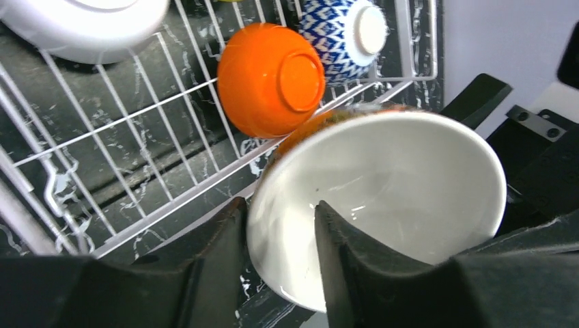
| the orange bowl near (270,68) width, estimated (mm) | 102 |
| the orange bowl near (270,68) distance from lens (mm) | 257 |
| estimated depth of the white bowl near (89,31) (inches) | 7.0 |
